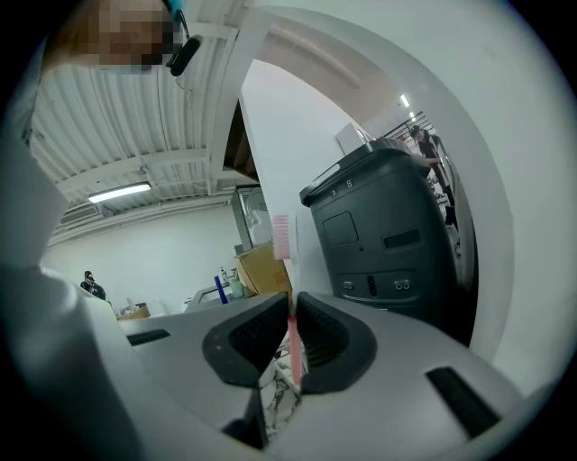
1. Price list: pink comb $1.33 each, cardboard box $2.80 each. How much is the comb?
$1.33 each
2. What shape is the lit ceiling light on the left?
It is a long, thin bar.
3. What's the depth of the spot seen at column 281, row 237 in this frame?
0.10m.
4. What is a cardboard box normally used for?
It is normally used for storing or shipping things.
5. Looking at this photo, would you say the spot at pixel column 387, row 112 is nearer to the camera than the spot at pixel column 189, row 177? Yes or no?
No.
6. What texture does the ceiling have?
Corrugated, with parallel ridges
